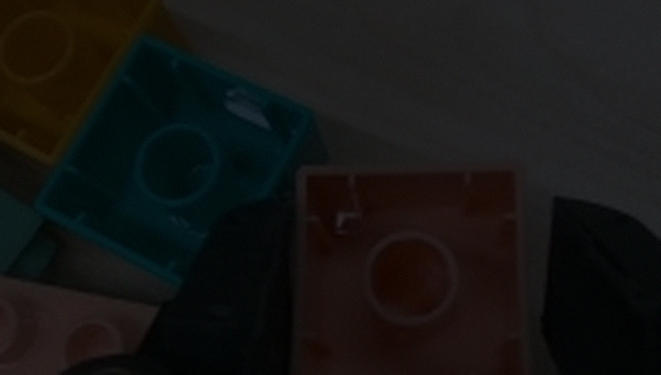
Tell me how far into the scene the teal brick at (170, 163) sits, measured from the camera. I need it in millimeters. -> 116 millimeters
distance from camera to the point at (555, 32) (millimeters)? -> 134 millimeters
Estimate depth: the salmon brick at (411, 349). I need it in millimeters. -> 88 millimeters
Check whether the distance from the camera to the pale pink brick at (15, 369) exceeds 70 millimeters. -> yes
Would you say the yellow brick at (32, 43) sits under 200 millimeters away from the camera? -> yes
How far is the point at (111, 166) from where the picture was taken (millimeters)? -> 118 millimeters
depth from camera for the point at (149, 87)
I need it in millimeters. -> 119 millimeters
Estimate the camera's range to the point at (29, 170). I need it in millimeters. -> 140 millimeters
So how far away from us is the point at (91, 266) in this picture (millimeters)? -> 133 millimeters
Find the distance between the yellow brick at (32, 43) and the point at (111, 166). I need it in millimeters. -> 27 millimeters
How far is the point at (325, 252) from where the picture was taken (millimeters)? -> 94 millimeters
